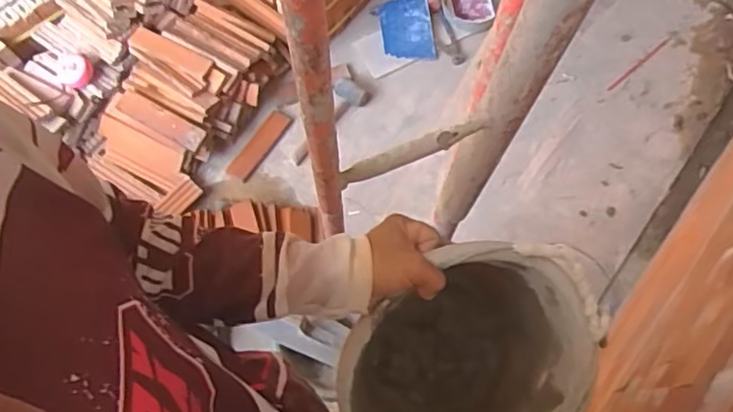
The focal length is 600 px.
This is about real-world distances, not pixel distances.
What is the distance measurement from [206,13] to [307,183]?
1.766 ft

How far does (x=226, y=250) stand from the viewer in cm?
50.5

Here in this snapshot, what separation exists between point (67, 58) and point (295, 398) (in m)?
1.292

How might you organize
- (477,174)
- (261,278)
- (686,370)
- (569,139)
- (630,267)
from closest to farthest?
(261,278), (477,174), (686,370), (630,267), (569,139)

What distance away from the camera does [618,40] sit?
1.802m

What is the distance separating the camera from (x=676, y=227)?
5.051 feet

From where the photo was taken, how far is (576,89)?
1744 mm

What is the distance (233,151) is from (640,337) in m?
1.126

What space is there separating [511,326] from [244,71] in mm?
1105

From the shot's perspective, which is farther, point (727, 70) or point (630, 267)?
point (727, 70)

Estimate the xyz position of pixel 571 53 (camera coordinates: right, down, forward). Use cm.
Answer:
(60.9, -45.2, 177.0)

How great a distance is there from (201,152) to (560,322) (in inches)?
47.39

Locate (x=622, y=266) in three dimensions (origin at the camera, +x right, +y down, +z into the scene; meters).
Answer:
(0.661, 0.156, 1.538)

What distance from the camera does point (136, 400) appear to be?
273 millimetres

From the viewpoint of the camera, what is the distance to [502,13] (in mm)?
464

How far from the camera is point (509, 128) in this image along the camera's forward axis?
523 millimetres

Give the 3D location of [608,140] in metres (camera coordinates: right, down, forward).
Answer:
(0.682, -0.184, 1.680)

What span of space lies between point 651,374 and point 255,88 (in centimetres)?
120.2

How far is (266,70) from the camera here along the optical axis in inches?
65.64

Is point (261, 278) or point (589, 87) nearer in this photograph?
point (261, 278)

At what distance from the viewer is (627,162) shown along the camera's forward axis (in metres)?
1.641

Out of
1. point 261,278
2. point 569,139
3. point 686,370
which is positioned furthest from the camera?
point 569,139

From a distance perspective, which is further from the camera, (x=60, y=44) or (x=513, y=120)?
(x=60, y=44)
